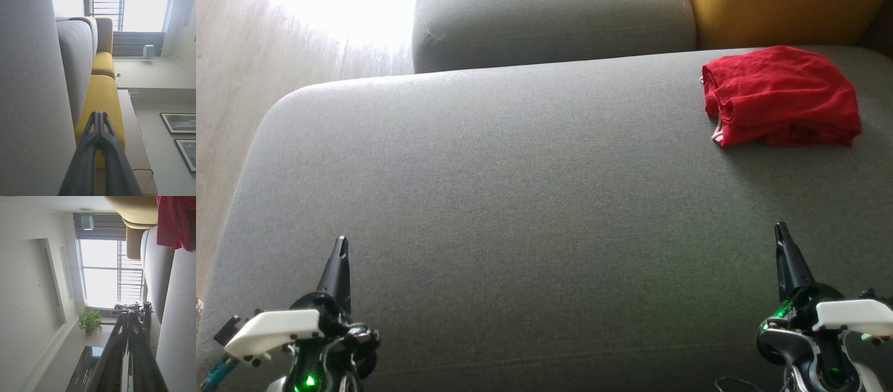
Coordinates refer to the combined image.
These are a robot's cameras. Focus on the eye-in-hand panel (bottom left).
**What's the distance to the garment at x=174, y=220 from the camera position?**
approximately 0.23 m

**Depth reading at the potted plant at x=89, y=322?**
approximately 4.07 m

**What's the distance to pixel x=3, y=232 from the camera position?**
approximately 2.29 m

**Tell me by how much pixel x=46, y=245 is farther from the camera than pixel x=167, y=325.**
approximately 2.92 m

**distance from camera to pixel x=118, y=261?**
approximately 4.15 m

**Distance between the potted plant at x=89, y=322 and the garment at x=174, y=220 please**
approximately 3.98 m

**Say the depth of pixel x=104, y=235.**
approximately 3.82 m

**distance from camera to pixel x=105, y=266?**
approximately 4.32 m

